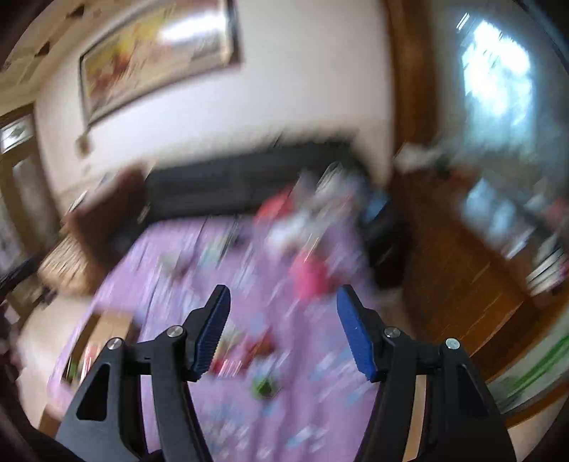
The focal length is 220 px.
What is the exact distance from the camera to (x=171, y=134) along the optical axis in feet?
5.286

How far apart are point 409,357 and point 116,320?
73.0 cm

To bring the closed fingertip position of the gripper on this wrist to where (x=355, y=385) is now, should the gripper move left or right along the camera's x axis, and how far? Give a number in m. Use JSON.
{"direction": "right", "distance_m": 0.136}

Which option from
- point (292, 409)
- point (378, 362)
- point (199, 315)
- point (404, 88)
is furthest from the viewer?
point (404, 88)

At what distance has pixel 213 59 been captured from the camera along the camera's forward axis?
125.0cm

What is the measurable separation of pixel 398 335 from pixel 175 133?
2.046 meters

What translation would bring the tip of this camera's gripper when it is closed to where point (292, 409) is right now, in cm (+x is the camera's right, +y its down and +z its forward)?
(1.7, 28.4, 17.6)

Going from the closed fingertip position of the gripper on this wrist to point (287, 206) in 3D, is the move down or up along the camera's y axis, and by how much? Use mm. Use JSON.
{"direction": "up", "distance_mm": 210}

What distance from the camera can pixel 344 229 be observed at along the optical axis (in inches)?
29.47

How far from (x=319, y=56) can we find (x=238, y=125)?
86.8 centimetres

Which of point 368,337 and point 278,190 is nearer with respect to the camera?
point 368,337

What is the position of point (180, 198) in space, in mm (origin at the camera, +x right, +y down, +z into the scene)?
(-822, -288, 1619)

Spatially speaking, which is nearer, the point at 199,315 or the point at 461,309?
the point at 199,315

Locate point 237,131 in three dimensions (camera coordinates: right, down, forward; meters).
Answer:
(-0.367, -0.834, 1.608)

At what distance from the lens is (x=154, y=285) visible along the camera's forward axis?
0.610 meters

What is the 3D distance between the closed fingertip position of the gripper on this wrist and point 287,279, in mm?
471

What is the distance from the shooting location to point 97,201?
121.2cm

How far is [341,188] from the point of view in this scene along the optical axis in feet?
4.237

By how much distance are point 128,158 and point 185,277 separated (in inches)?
74.39

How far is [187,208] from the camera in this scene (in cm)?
158.6

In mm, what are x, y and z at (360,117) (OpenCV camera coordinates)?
(623, -934, 1484)

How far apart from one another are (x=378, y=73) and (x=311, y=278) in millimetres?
1712

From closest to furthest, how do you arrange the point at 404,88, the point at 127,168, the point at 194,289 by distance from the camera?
the point at 194,289 → the point at 404,88 → the point at 127,168

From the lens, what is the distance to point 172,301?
1.806ft

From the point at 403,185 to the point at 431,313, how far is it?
0.754m

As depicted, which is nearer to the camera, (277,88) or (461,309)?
(461,309)

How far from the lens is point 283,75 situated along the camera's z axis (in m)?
1.339
